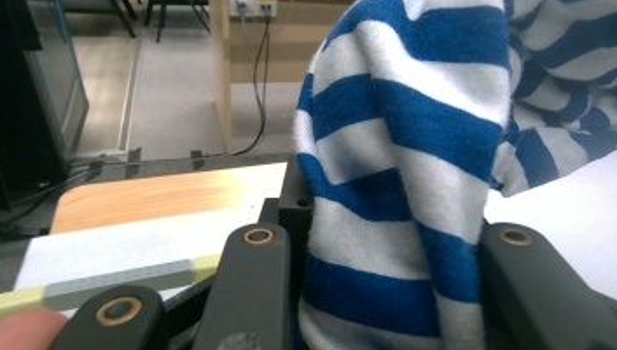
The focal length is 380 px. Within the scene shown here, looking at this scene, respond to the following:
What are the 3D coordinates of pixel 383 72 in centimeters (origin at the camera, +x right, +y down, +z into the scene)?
(1.4, -2.0, 7.2)

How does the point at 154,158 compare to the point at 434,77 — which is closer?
the point at 434,77

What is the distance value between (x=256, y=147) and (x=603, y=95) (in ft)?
5.604

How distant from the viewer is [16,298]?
0.694 feet

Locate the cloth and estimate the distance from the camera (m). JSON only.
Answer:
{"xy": [425, 165], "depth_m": 0.068}

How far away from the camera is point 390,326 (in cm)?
7.4

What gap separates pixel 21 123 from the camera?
3.933ft

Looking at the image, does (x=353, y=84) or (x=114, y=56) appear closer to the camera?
(x=353, y=84)

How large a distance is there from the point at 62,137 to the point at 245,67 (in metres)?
0.718

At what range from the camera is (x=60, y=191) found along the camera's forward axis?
4.697 ft

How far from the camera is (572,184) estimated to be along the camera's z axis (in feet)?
1.643

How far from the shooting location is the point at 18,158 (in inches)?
49.76

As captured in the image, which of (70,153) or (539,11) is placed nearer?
(539,11)

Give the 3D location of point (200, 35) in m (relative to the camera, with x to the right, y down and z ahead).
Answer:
(-0.884, -1.140, 3.137)

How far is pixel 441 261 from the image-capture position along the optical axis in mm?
68

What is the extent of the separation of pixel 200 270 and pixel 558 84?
0.695 ft

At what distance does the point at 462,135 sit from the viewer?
0.218 feet

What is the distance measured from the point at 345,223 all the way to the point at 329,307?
18 mm
